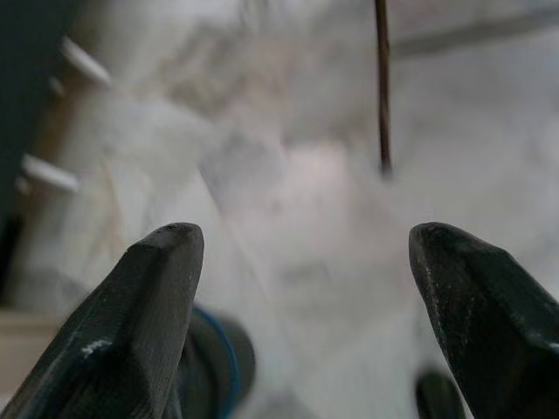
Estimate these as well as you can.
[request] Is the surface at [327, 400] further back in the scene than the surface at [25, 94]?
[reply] No.
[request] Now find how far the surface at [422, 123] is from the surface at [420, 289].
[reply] 791 millimeters.
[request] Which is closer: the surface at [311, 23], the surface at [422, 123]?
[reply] The surface at [422, 123].
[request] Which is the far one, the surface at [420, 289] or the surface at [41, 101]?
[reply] The surface at [41, 101].
